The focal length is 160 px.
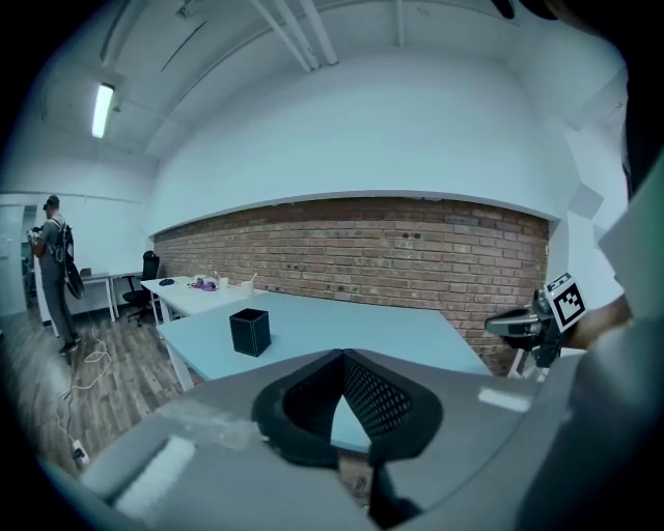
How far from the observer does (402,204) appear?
2.794ft

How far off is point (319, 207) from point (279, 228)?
1.104 ft

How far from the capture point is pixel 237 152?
1.04 meters

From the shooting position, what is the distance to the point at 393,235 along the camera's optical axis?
881 mm

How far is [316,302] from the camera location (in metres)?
0.95

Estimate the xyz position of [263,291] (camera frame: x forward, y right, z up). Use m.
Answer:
(1.116, -0.542, -0.181)

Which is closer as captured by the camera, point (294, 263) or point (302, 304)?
point (302, 304)

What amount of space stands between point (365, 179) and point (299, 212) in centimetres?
50.3

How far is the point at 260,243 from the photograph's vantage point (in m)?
1.16

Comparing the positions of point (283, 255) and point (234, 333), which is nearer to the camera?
point (234, 333)

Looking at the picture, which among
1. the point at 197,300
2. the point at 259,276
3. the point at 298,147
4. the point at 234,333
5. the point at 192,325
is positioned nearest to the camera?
the point at 234,333

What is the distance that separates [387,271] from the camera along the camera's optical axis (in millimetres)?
904

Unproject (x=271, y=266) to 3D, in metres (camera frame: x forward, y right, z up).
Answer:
(1.143, -0.483, 0.016)

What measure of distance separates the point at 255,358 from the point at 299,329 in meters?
0.22

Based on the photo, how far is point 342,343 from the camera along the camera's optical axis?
0.51 metres

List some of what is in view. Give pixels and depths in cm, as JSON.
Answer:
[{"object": "pen holder", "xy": [251, 333], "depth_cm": 38.9}]

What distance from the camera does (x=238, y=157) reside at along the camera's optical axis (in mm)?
1035

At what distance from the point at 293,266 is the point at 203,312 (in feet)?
2.05
